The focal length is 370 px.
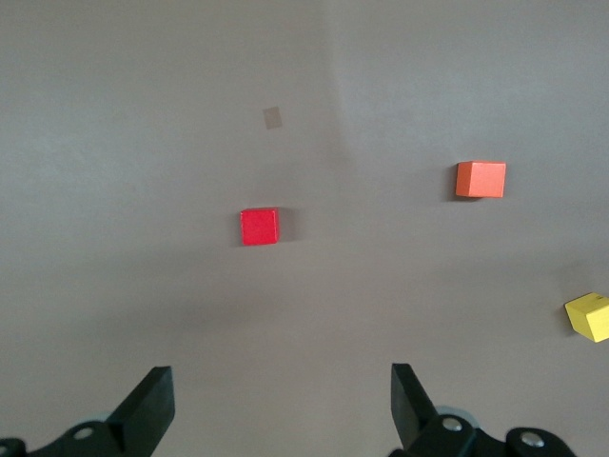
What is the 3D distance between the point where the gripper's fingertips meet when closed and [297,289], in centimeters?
41.4

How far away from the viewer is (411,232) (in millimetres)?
564

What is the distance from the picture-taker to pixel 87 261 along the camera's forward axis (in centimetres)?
56.9

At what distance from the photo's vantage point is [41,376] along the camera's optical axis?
1.960ft

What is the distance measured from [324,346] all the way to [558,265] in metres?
0.39

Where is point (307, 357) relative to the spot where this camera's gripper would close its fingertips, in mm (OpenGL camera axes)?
(10, -138, -429)

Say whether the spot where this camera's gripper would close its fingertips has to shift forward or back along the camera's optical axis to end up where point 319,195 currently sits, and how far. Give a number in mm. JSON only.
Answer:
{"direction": "forward", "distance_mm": 391}

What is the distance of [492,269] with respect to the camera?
57.3 centimetres

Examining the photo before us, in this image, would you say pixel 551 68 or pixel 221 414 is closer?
pixel 551 68

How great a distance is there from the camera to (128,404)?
0.389 feet

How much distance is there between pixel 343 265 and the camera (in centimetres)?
57.1

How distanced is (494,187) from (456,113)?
122 millimetres

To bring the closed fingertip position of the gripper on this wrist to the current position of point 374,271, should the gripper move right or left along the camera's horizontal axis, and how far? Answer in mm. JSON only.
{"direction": "right", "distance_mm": 114}

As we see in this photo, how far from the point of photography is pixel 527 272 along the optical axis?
574 millimetres

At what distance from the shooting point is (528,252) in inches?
22.41

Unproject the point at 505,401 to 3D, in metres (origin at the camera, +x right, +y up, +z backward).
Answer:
(0.329, -0.279, -0.607)

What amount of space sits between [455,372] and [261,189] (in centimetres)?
42.9

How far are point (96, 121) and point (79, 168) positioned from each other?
0.07 metres

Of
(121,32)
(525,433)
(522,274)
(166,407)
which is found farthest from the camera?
(522,274)

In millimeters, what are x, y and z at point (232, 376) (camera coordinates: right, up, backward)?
(-122, -234, -598)

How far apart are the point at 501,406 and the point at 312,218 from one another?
1.459 ft

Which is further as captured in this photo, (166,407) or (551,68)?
(551,68)

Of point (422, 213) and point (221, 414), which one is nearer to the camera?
point (422, 213)

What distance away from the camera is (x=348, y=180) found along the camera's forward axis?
0.55 metres

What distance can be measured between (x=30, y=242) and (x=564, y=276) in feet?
2.73

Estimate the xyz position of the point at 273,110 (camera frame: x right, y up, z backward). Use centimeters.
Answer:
(-5.0, 17.7, -53.6)

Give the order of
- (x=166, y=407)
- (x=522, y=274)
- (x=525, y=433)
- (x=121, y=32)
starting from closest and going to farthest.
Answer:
(x=525, y=433) < (x=166, y=407) < (x=121, y=32) < (x=522, y=274)
